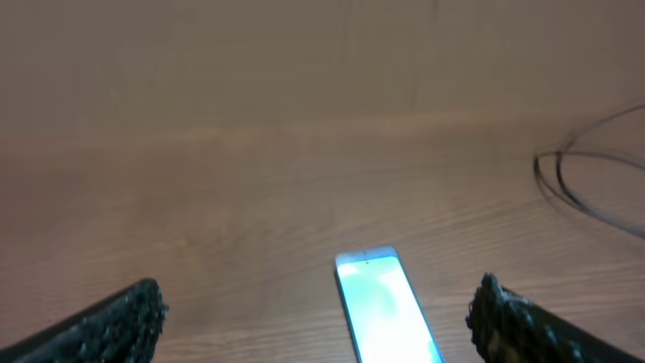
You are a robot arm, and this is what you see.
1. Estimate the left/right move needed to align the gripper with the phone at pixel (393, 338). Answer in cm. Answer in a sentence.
With respect to the gripper tips, the lateral displacement of the phone at pixel (393, 338) is 6.7 centimeters to the right.
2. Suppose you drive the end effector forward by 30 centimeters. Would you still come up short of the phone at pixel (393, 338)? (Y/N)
N
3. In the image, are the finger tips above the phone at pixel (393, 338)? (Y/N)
Y.
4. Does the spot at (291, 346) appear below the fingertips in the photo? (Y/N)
Y.
